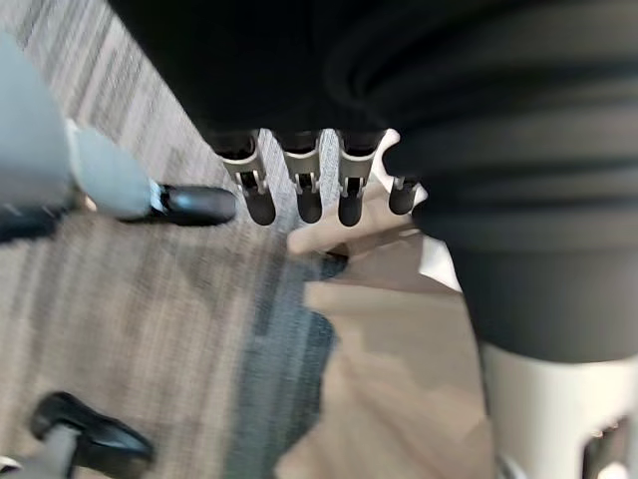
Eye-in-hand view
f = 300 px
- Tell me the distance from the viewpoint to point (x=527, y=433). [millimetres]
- Roughly 69 mm.
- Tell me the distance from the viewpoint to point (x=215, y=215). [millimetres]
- Roughly 513 mm.
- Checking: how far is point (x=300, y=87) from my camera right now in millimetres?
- Roughly 70 mm.
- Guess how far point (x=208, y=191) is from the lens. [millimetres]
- Roughly 511 mm.
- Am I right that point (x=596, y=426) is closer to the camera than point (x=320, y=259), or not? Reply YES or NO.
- YES.
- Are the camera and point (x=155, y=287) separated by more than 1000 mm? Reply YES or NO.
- NO.
